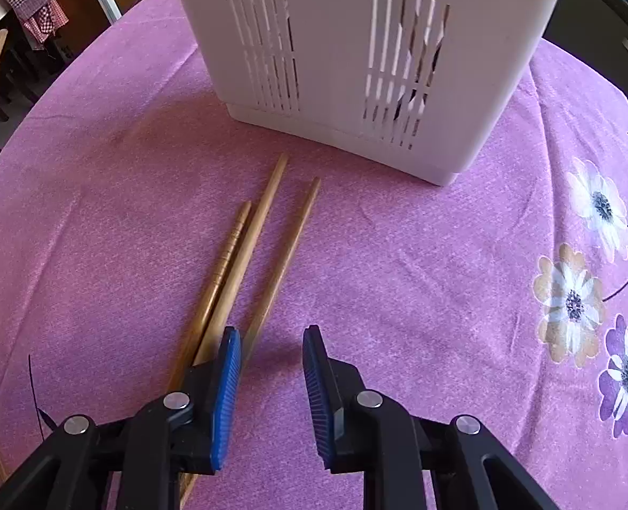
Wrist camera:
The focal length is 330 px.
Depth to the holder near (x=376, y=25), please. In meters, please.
0.087

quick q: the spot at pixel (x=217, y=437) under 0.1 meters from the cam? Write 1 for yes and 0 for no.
1

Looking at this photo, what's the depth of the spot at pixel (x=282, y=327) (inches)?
5.3

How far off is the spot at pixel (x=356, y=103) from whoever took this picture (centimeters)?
12.7

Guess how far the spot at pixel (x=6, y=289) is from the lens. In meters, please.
0.138

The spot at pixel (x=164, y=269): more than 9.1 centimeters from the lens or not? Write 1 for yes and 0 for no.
1

